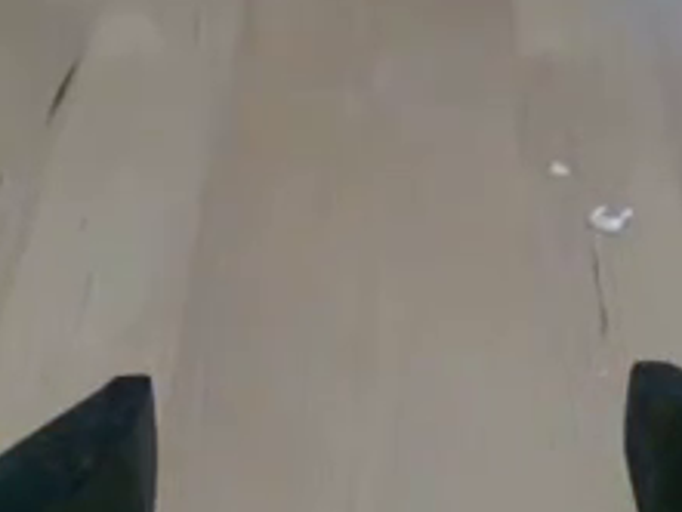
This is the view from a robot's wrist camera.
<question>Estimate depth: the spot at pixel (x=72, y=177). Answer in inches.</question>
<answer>11.5 in</answer>
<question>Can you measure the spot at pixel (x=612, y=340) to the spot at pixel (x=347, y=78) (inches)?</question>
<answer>4.6 in</answer>
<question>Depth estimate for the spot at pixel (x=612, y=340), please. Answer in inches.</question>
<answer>10.8 in</answer>
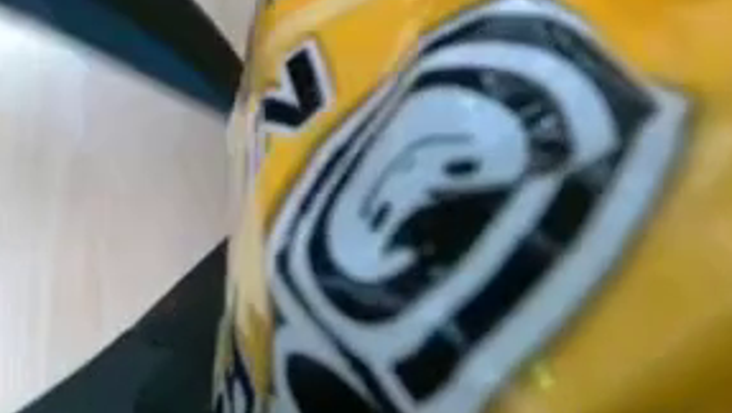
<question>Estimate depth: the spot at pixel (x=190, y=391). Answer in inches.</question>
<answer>2.5 in</answer>
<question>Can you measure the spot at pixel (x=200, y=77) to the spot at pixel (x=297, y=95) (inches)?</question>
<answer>3.1 in</answer>
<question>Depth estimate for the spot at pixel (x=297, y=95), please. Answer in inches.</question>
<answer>2.9 in</answer>
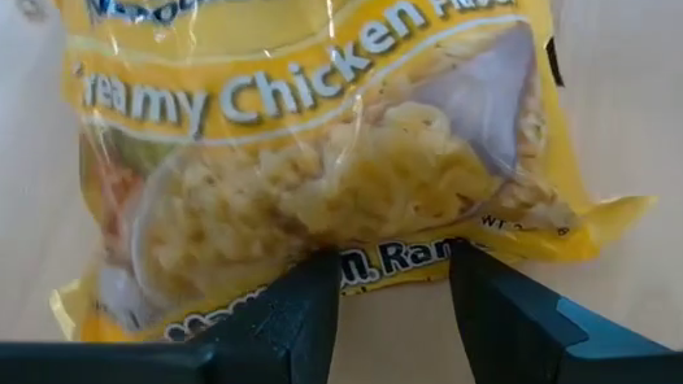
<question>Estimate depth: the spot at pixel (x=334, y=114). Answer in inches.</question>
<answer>3.3 in</answer>
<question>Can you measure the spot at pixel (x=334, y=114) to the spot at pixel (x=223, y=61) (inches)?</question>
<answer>1.0 in</answer>
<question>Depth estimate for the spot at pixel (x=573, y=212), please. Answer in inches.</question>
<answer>3.9 in</answer>
